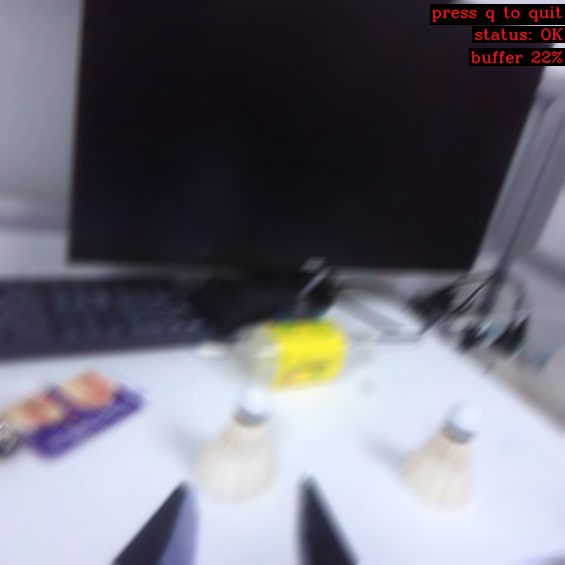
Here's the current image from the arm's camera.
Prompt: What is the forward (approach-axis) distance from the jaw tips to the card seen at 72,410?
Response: roughly 274 mm

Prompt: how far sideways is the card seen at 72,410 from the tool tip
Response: 183 mm left

